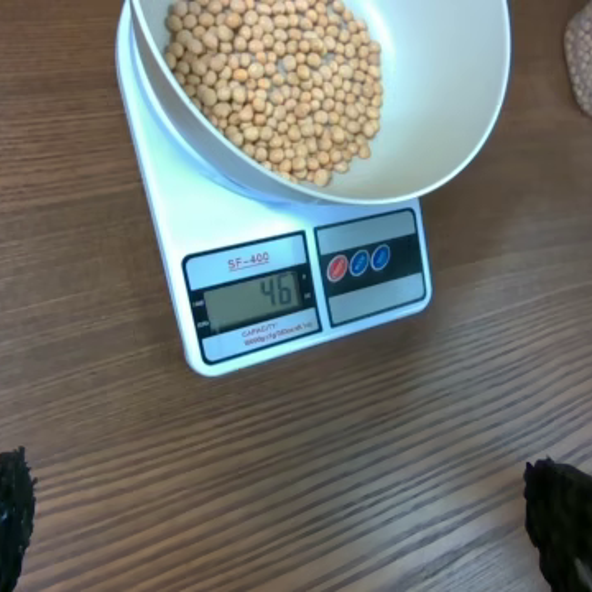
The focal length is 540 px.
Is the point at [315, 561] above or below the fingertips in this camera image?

below

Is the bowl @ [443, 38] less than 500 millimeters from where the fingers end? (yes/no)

yes

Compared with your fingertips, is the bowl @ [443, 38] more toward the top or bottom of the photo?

top

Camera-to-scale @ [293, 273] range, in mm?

277

